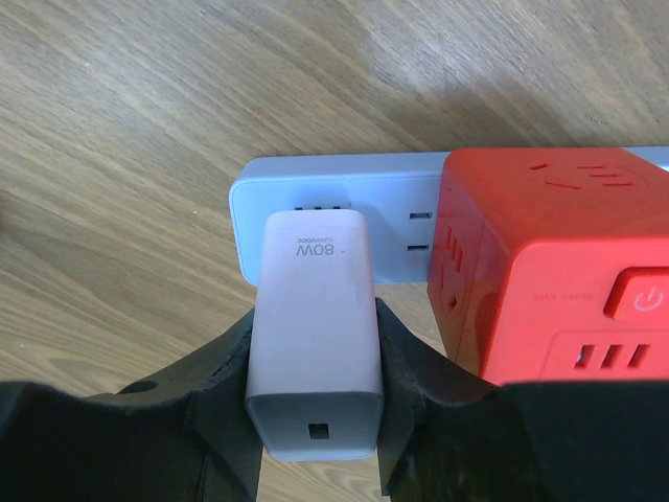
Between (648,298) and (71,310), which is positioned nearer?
(648,298)

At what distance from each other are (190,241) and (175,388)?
11.1 cm

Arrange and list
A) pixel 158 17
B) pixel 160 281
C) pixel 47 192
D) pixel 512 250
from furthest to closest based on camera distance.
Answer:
pixel 160 281 → pixel 47 192 → pixel 158 17 → pixel 512 250

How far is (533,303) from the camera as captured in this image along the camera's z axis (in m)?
0.09

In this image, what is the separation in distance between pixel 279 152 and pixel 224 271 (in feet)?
0.20

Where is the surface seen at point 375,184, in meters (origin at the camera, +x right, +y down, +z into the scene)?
(0.013, -0.022, 0.134)

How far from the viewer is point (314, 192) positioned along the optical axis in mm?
135

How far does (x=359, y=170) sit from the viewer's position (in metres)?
0.14

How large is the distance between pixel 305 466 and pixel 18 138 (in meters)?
0.23

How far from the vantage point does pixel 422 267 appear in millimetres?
152

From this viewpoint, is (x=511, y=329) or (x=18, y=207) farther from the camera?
(x=18, y=207)

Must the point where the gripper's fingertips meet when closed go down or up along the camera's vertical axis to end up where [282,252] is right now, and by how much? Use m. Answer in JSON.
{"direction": "up", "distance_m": 0.020}

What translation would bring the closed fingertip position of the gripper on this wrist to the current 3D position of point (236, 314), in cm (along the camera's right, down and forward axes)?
(-4.2, 0.9, 4.7)

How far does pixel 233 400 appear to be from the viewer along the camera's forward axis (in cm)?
8.8

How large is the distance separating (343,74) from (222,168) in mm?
57

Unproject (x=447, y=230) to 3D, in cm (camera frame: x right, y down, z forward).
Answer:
(3.4, -0.7, 12.7)

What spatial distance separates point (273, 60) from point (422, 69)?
0.05 meters

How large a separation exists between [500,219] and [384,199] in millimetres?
51

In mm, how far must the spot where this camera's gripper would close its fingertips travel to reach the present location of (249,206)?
44

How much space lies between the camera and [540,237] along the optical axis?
3.14 inches

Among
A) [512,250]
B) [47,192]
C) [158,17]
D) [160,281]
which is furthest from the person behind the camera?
[160,281]

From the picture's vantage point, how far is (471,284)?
105mm

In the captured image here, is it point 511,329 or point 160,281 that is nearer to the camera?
point 511,329

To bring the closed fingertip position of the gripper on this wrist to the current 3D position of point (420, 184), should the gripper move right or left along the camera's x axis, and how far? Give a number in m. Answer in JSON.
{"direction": "right", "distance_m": 0.033}

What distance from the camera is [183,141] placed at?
153mm

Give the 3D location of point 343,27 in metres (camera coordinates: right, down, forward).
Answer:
(0.002, -0.074, 0.134)

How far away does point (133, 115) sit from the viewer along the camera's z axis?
147 mm
